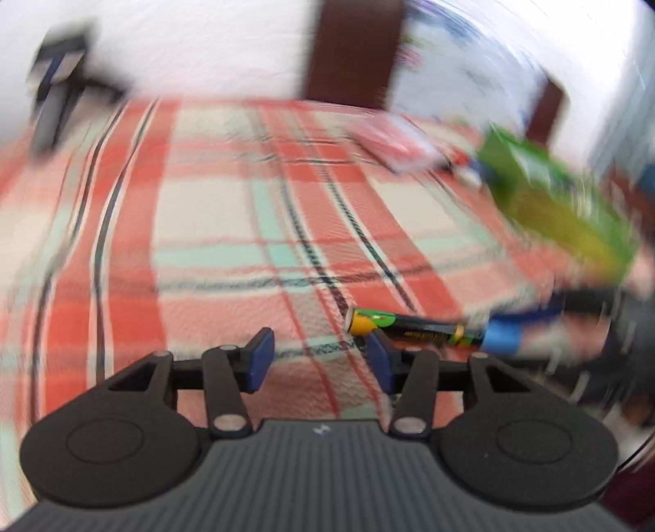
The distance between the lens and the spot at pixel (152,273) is 6.6 inches.
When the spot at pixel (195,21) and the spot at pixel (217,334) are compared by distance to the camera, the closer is the spot at pixel (217,334).
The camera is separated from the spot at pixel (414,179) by 12.9 inches.
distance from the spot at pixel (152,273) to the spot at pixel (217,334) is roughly 2.4 inches
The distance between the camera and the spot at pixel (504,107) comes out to 23.3 inches.
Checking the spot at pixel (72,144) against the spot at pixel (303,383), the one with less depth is the spot at pixel (303,383).
